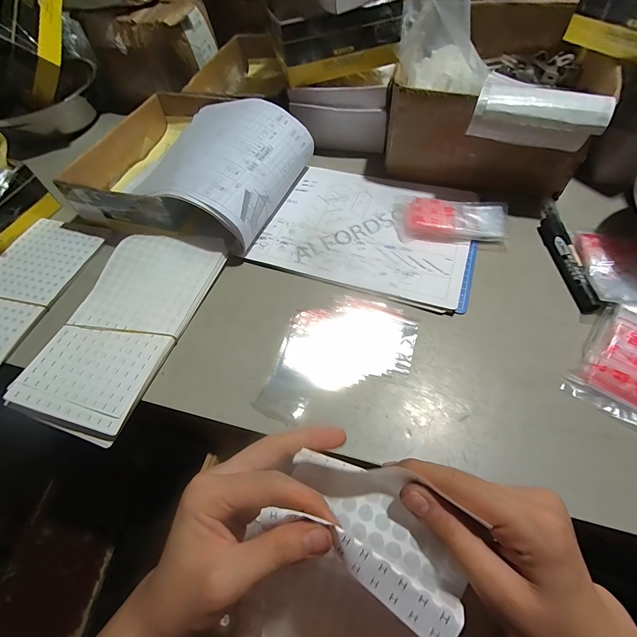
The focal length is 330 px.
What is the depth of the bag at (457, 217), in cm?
43.2
